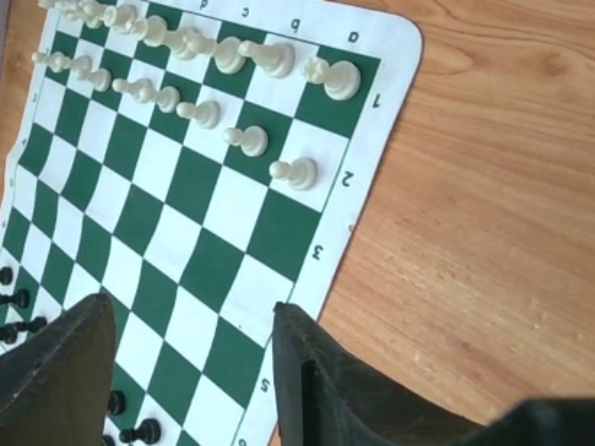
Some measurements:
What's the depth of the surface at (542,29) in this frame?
245 millimeters
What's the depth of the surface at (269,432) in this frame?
310 millimeters
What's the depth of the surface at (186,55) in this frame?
361 millimeters
